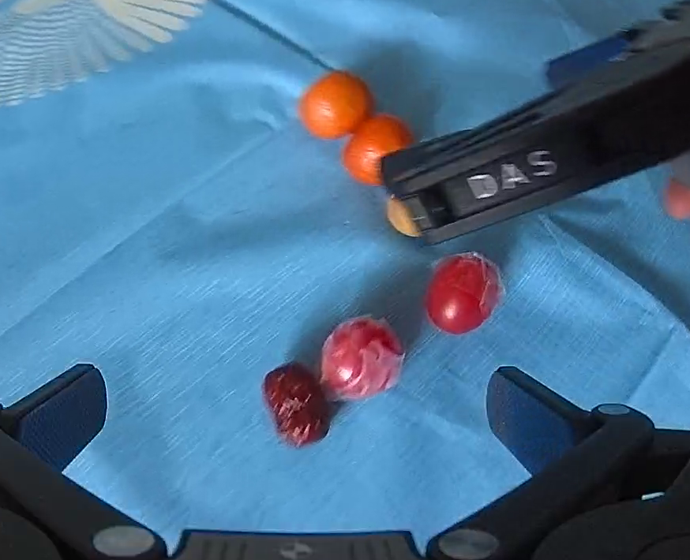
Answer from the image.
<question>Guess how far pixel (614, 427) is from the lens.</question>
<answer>The range from the camera to pixel (614, 427) is 9.3 cm.</answer>
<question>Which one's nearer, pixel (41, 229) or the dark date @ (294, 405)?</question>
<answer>Looking at pixel (41, 229) and the dark date @ (294, 405), what sits nearer the lens is the dark date @ (294, 405).</answer>
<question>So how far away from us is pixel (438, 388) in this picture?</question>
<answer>Along the camera's viewing axis, pixel (438, 388) is 22.7 cm out.</answer>
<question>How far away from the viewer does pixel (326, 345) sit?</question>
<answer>Measured from the camera, pixel (326, 345) is 21.8 cm away.</answer>
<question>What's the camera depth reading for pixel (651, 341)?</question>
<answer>The distance from the camera to pixel (651, 341) is 23.1 cm.</answer>
